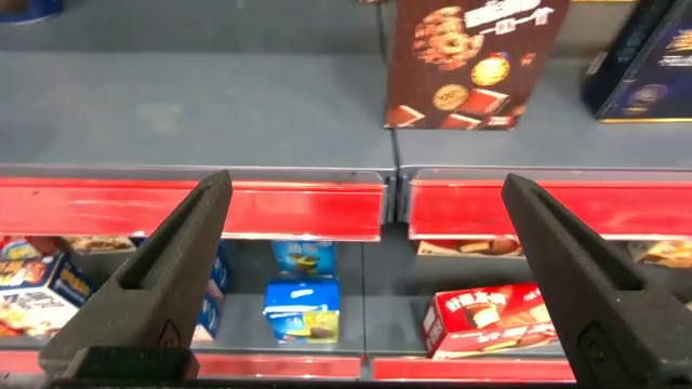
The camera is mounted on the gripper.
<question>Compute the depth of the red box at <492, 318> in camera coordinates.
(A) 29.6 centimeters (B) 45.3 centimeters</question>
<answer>(B)</answer>
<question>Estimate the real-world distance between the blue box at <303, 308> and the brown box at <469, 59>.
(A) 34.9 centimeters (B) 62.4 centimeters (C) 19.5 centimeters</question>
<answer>(A)</answer>
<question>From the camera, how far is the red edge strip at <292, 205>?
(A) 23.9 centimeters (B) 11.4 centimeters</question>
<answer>(A)</answer>
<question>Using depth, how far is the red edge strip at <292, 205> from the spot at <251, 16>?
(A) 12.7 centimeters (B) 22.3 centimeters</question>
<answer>(B)</answer>
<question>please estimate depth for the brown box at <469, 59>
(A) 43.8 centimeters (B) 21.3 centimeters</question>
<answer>(B)</answer>
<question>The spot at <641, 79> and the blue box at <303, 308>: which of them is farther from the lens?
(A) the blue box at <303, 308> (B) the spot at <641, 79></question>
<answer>(A)</answer>
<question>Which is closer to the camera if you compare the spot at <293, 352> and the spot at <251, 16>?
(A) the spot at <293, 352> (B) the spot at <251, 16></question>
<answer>(B)</answer>
